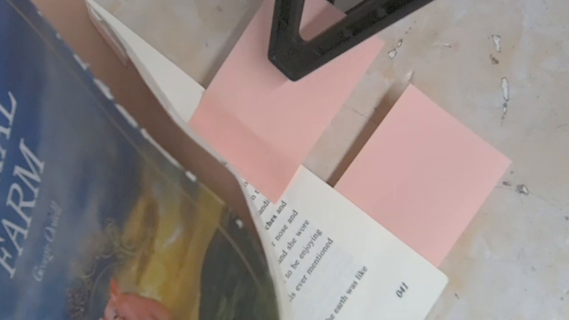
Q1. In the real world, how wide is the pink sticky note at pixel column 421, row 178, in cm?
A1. 4.9 cm

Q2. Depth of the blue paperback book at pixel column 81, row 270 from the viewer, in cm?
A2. 18.1 cm

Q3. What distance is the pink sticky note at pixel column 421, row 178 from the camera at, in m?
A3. 0.182 m

